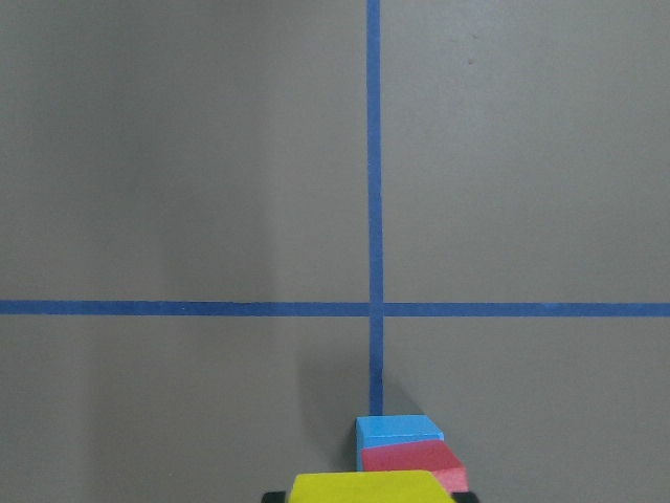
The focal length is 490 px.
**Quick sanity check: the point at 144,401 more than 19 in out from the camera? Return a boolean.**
false

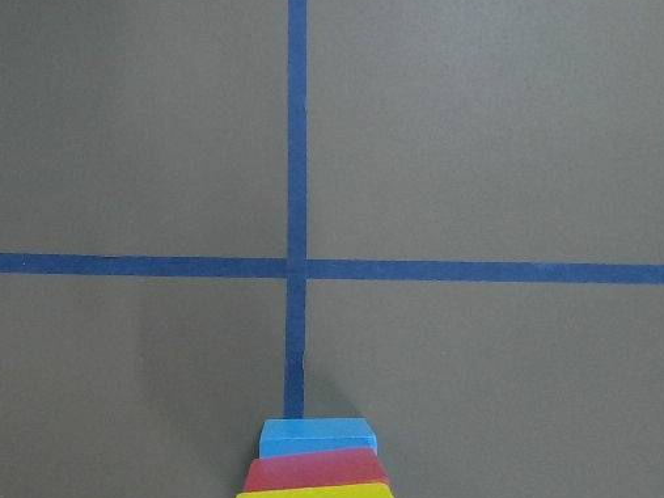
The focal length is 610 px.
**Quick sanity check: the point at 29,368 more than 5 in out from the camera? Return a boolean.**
true

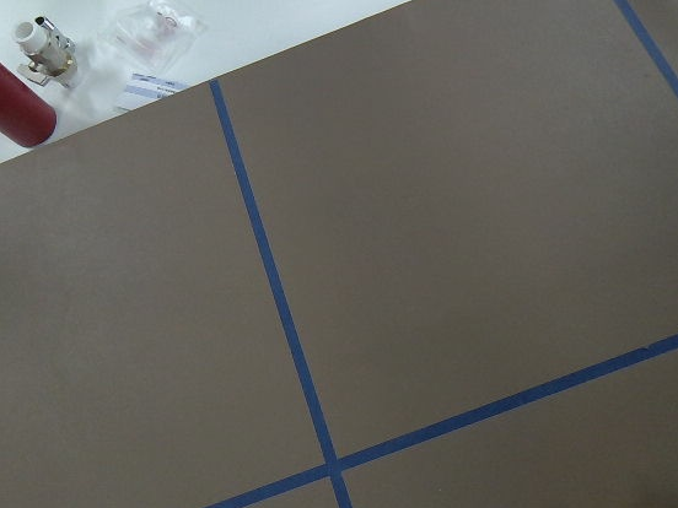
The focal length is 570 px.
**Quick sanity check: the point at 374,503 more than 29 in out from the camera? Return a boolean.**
false

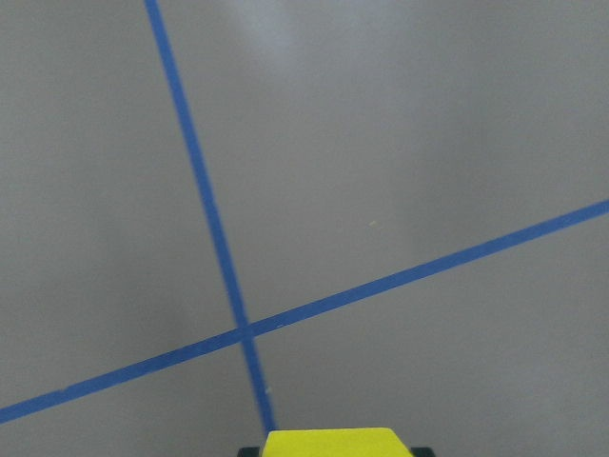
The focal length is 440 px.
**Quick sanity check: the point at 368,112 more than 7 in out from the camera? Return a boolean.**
true

